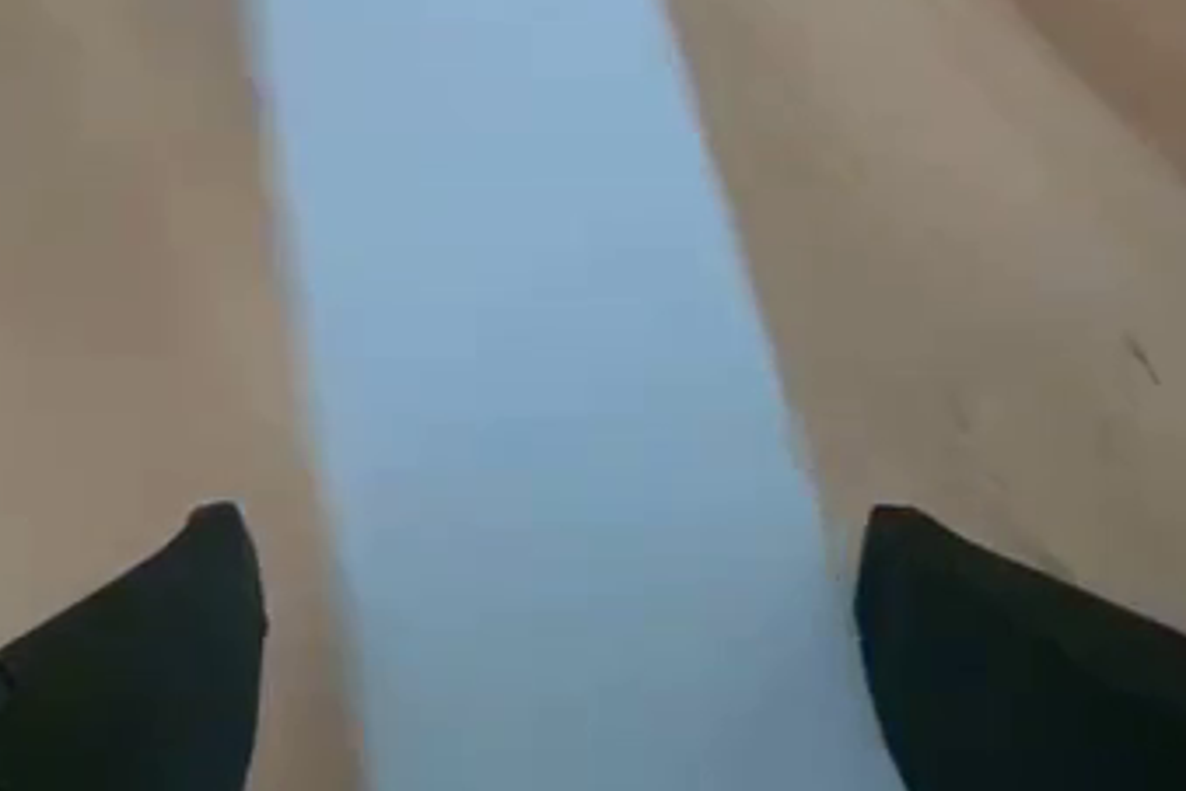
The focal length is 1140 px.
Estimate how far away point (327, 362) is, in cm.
13.4
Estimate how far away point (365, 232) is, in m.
0.14
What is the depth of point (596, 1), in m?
0.14
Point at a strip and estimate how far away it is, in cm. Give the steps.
Position in the image: (512, 372)
Edge pixels: (315, 413), (768, 345)
Size in the image = sqrt((768 - 315)^2 + (413 - 345)^2) = 458 px
True size: about 5.2 cm
Depth = focal length * true size / size in the image = 1140 * 5.2 / 458 = 12.9 cm
